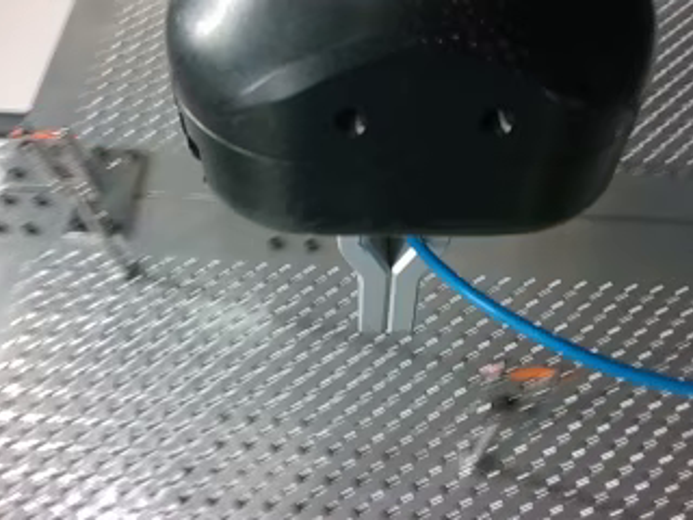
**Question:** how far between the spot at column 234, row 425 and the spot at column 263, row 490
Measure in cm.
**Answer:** 5.1

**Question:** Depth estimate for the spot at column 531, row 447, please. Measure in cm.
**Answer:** 46.4

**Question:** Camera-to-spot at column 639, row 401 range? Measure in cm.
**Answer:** 48.3

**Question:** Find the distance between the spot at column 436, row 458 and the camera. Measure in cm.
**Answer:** 45.9

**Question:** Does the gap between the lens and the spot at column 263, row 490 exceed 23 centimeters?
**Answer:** yes

